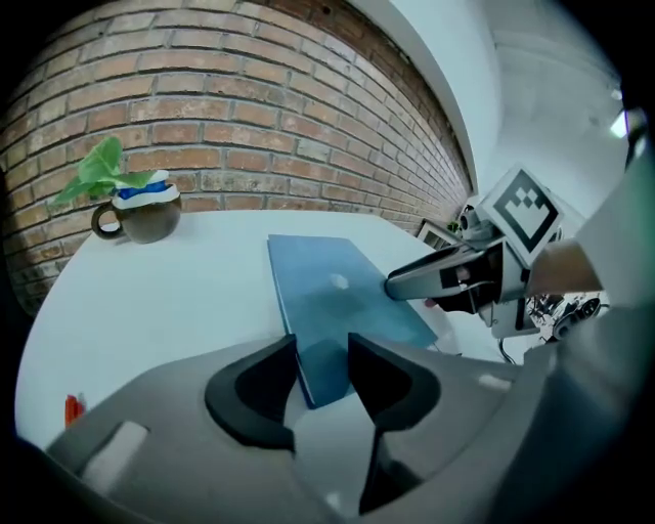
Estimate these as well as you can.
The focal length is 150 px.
The camera is separated from point (341, 380) by 3.8 inches.
The estimated distance from point (279, 201) to point (341, 380) is 18.7 inches.
Point (226, 184) sits 13.4 inches from the camera.
Point (279, 201) sits 17.9 inches from the camera.
Of point (424, 287) and point (424, 215), the one in front from the camera's view is point (424, 287).
Comparing point (320, 353) with point (219, 285), the object at greater depth is point (219, 285).
In the real scene, point (226, 184) and point (219, 285) are separated by 13.2 inches, point to point.
